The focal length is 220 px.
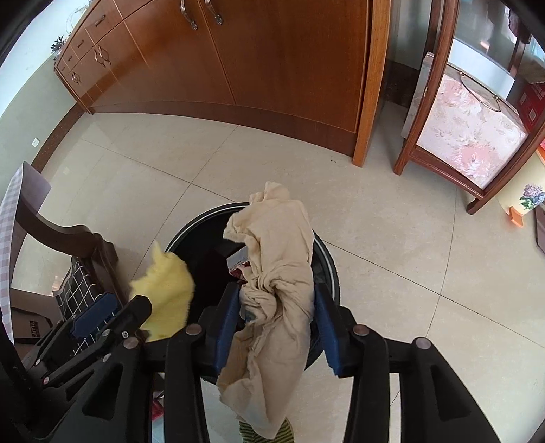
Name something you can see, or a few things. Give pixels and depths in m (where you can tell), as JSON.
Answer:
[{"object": "beige cloth", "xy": [277, 244], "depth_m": 0.123}, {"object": "yellow cloth", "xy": [168, 293], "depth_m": 0.171}, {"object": "floral box", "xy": [470, 131]}]

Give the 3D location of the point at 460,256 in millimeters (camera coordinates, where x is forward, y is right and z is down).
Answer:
(417, 515, 87)

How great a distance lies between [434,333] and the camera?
358 millimetres

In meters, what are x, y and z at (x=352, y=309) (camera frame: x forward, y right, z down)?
(0.427, 0.178, 0.194)

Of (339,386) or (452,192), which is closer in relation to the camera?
(339,386)

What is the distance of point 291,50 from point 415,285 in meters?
0.610

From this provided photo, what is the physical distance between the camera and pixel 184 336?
6.8 centimetres

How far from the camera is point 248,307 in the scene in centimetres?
10.6

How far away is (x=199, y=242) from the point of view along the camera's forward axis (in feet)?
1.052

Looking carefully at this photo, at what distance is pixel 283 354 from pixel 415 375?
0.063 meters

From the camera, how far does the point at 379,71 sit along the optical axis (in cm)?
30.3

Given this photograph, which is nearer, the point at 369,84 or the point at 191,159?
the point at 369,84

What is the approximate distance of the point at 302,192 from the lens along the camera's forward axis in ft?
1.865

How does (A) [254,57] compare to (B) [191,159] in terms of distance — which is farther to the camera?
(B) [191,159]

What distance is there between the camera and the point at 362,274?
0.455 metres

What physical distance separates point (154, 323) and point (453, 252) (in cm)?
65.4

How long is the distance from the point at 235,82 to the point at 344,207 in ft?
1.541

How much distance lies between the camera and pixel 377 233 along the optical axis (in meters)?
0.489
